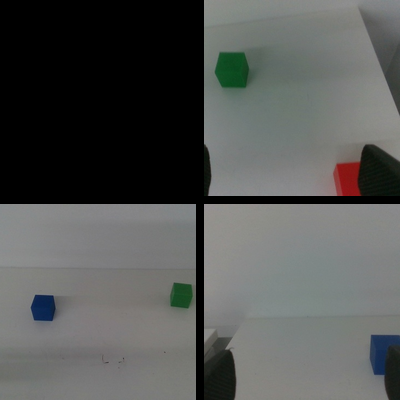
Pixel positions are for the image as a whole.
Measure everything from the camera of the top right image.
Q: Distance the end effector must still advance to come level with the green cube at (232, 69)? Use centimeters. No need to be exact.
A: The green cube at (232, 69): 35 cm.
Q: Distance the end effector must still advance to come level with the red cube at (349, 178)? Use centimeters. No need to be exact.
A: The red cube at (349, 178): 18 cm.
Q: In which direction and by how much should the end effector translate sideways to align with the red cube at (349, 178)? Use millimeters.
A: About 98 mm right.
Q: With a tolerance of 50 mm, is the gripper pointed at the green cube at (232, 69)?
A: nope
